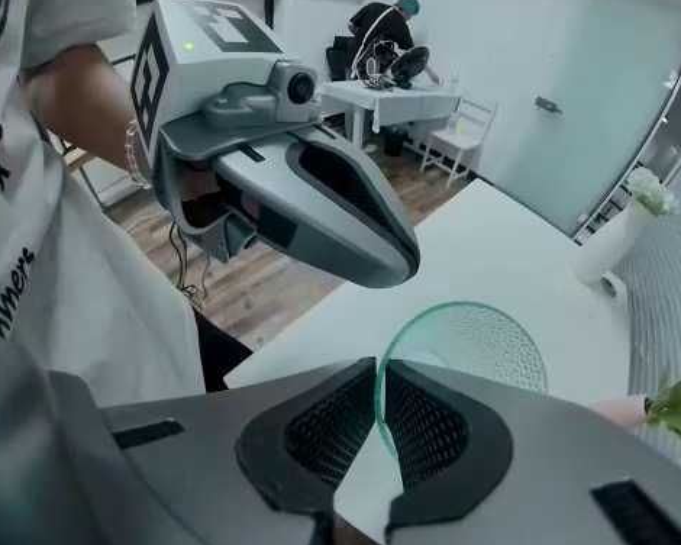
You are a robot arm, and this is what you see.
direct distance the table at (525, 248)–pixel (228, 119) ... 594 millimetres
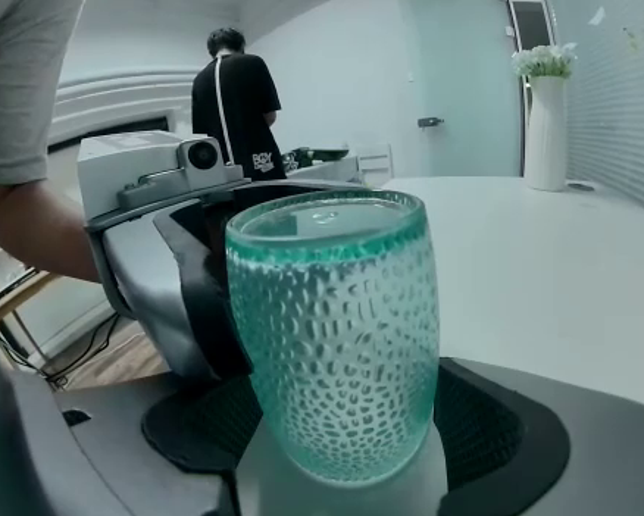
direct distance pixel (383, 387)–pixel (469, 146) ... 2205 millimetres
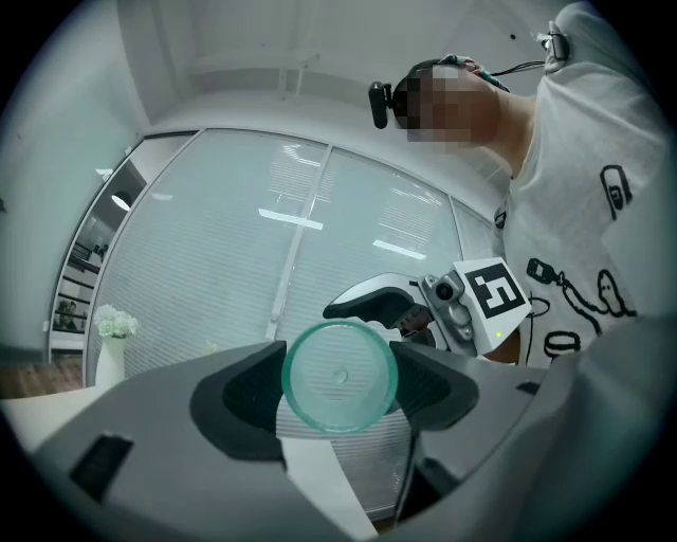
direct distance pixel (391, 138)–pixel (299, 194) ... 1331 millimetres
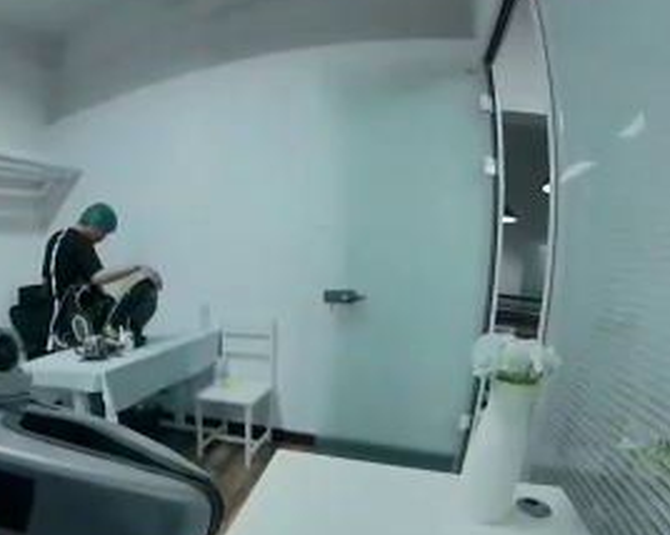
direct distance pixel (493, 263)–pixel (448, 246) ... 257 millimetres
